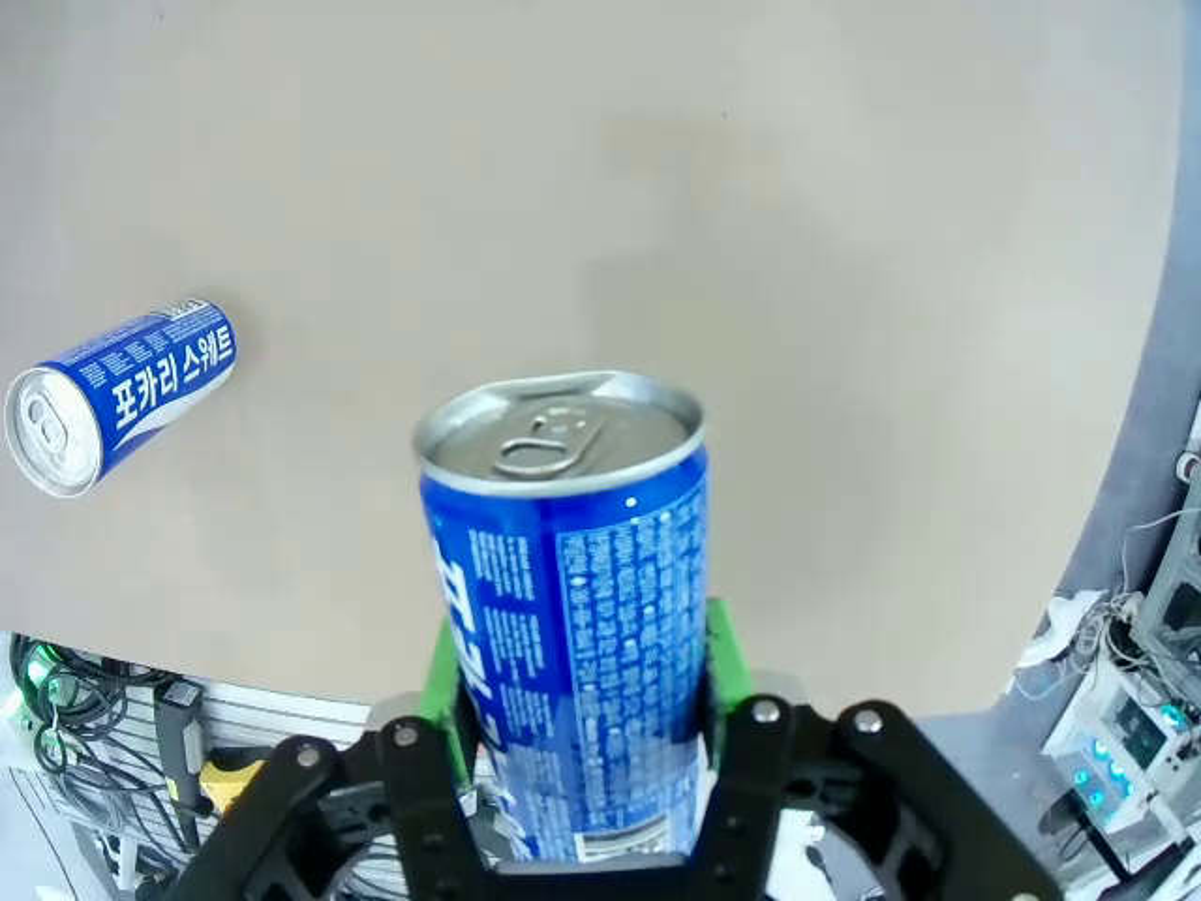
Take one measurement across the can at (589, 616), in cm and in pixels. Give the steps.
True size ≈ 4.8 cm
Edge pixels: (452, 632), (702, 604)
Size in the image = √((702 − 452)² + (632 − 604)²) = 252 px
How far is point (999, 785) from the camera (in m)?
2.06
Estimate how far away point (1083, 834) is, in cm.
223.9
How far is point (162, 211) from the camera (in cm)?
28.3
